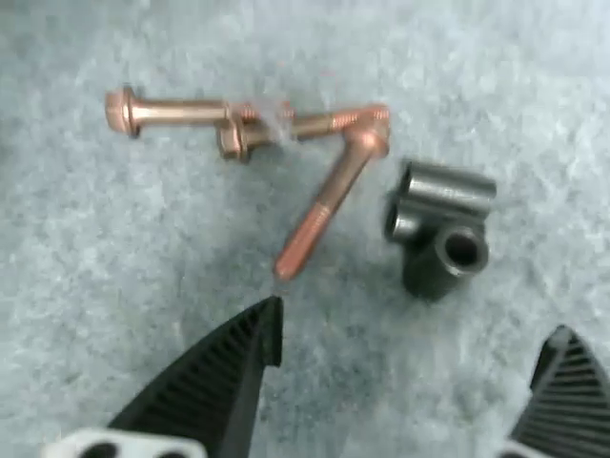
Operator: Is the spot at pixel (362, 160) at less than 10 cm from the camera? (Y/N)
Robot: N
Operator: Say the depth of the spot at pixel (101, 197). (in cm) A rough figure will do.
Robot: roughly 17 cm
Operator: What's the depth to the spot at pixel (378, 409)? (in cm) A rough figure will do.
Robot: roughly 14 cm
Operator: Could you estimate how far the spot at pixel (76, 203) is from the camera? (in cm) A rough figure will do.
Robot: roughly 16 cm
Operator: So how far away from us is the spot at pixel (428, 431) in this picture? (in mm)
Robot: roughly 143 mm
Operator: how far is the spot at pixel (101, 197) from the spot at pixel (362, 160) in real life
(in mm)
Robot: roughly 104 mm
